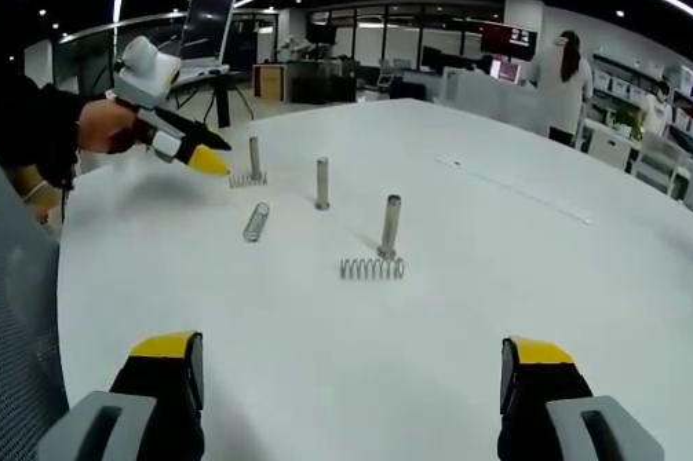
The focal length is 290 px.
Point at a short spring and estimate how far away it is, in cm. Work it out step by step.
Position in the image: (354, 269)
Endpoints: (340, 269), (404, 269)
Apparent size = 404 - 340 = 64 px
Physical size: about 5.4 cm
Depth = focal length * physical size / apparent size = 290 * 5.4 / 64 = 24.5 cm
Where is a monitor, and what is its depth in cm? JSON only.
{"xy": [207, 22], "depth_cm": 52.2}
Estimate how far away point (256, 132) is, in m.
0.598
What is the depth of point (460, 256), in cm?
26.4
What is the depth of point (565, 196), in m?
0.409
